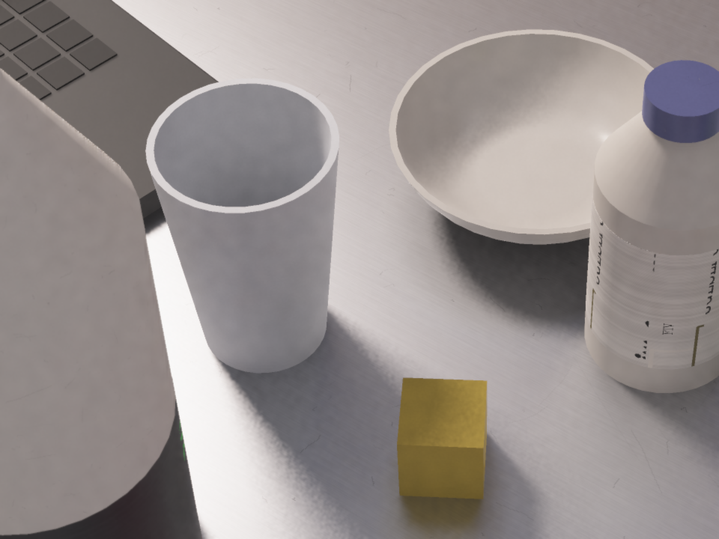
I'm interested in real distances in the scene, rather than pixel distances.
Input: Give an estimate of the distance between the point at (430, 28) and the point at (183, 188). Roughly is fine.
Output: 212 mm.
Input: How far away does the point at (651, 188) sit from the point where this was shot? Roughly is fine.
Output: 703 mm.
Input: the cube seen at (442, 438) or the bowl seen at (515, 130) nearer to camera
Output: The cube.
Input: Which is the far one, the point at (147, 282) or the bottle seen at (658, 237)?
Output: The bottle seen at (658, 237).
